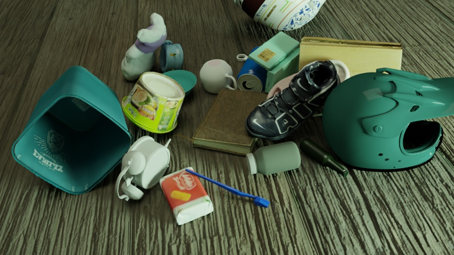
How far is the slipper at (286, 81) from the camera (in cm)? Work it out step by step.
Edges: (269, 91), (350, 72)
Physical size across the view ≈ 20.4 cm
Size in pixels = √((350 − 269)² + (91 − 72)²) = 83 px
Focal length ≈ 460 px
Depth = focal length × physical size / size in pixels = 460 × 20.4 / 83 = 113.1 cm
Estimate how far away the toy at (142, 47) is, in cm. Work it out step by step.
Edges: (163, 18), (126, 79)
Physical size across the view ≈ 20.7 cm
Size in pixels = √((163 − 126)² + (79 − 18)²) = 71 px
Depth = focal length × physical size / size in pixels = 460 × 20.7 / 71 = 134.1 cm
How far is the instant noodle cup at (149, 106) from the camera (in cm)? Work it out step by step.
Edges: (122, 99), (176, 126)
Physical size across the view ≈ 14.6 cm
Size in pixels = √((176 − 122)² + (126 − 99)²) = 60 px
Depth = focal length × physical size / size in pixels = 460 × 14.6 / 60 = 111.9 cm
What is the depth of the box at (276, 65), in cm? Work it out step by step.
Edges: (282, 32), (266, 92)
Physical size across the view ≈ 16.8 cm
Size in pixels = √((282 − 266)² + (92 − 32)²) = 62 px
Depth = focal length × physical size / size in pixels = 460 × 16.8 / 62 = 124.6 cm
